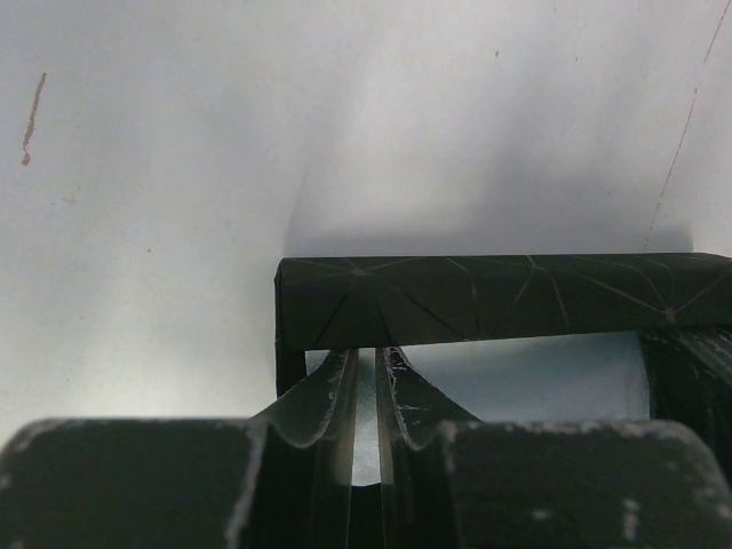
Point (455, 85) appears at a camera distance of 14.2 cm.
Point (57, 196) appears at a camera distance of 12.8 cm.
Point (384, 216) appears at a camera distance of 14.8 cm.
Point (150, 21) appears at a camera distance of 12.2 cm.
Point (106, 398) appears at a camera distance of 14.4 cm.
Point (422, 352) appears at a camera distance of 16.1 cm.
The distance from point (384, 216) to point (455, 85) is 4.7 cm.
